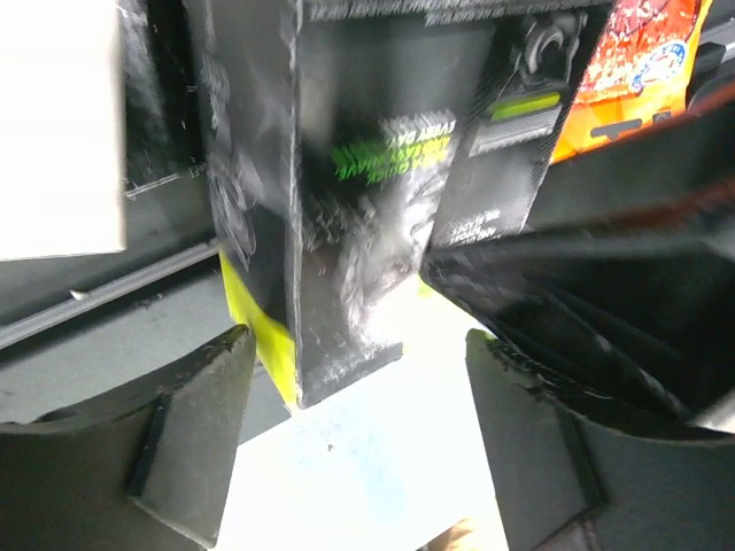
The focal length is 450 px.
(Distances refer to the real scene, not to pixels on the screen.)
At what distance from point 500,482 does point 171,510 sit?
0.078m

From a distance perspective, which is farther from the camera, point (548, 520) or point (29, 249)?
point (29, 249)

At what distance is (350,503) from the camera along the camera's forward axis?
38.7cm

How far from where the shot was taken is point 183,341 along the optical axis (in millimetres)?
191

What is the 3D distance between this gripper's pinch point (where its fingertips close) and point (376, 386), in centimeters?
14.7

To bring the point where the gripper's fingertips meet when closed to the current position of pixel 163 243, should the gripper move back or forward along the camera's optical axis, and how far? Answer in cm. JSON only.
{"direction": "forward", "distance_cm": 2.7}

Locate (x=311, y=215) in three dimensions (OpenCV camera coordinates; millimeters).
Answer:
(-13, -14, 100)

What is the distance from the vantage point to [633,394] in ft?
0.334

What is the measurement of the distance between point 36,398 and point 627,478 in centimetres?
20.1

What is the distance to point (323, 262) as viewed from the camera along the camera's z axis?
11.0cm

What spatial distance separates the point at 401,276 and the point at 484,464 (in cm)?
44.9

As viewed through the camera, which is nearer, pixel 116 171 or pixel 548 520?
pixel 548 520

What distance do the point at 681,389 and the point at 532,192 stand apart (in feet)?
0.262

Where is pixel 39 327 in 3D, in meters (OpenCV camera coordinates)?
(-0.124, 0.018, 0.167)

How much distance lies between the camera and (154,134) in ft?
0.454

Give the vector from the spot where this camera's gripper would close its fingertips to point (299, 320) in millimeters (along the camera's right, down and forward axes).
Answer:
(-16, -9, -31)

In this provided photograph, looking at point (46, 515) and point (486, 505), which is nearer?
point (46, 515)

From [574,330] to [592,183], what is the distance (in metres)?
0.070

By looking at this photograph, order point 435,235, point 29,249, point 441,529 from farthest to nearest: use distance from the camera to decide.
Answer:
point 441,529
point 435,235
point 29,249

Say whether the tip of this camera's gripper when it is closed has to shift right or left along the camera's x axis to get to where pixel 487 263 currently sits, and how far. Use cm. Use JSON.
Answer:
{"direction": "right", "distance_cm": 3.4}

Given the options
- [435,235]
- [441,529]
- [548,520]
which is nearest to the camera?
[548,520]

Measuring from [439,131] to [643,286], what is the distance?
5.8 centimetres

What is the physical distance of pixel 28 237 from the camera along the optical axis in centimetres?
10.6

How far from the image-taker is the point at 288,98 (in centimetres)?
8.2

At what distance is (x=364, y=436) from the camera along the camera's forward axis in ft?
1.059

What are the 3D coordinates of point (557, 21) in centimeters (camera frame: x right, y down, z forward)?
(4.7, -6.5, 11.2)

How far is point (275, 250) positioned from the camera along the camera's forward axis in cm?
11.0
